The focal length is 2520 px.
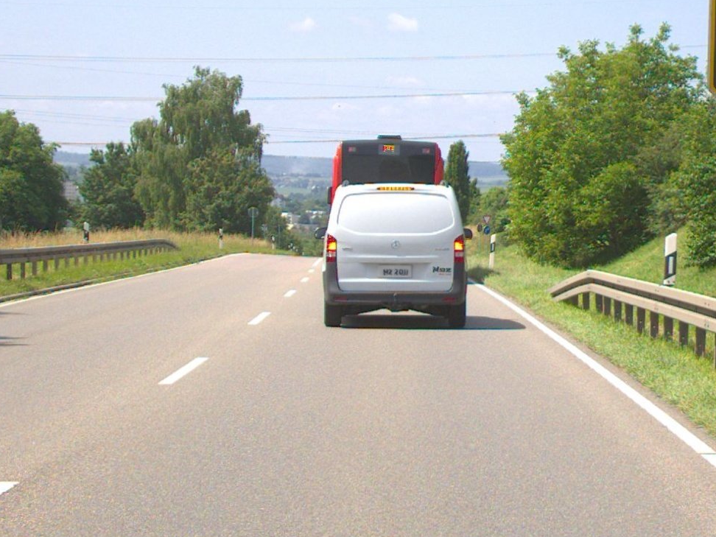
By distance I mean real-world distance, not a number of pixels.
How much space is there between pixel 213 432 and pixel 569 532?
561 centimetres

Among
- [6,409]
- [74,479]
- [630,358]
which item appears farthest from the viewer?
[630,358]

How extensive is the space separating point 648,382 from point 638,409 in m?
2.60

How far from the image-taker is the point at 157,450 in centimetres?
1578

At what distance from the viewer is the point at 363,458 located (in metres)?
15.2

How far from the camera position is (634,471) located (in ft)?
48.0

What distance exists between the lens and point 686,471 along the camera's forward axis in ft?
48.2

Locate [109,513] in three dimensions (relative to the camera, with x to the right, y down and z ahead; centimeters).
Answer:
(-123, 121, 1258)

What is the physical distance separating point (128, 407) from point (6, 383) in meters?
2.82

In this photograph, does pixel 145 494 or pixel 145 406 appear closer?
pixel 145 494

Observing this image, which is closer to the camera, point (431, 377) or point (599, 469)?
point (599, 469)

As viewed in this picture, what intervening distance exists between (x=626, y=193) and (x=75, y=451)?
2555 inches

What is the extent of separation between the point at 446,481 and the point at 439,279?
695 inches

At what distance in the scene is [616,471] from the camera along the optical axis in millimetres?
14650

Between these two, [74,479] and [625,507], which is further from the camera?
[74,479]

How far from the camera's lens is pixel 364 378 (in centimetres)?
2234

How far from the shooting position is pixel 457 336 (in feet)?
96.0

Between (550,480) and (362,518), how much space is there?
6.73ft

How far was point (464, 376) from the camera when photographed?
885 inches

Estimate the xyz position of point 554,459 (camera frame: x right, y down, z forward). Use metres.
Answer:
(1.19, 1.15, 15.29)

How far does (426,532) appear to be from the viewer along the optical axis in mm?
11898

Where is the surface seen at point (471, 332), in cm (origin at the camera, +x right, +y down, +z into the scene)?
(135, 77, 3023)

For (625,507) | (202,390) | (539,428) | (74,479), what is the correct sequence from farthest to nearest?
(202,390) → (539,428) → (74,479) → (625,507)
